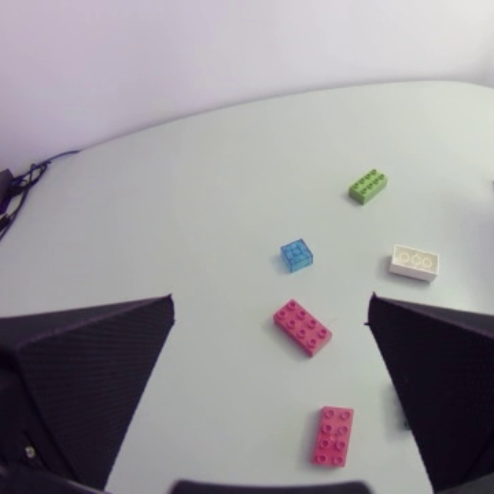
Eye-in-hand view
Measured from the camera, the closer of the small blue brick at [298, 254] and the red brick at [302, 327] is the red brick.
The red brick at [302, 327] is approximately 36 mm in width.
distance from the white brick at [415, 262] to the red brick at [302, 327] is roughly 172 mm
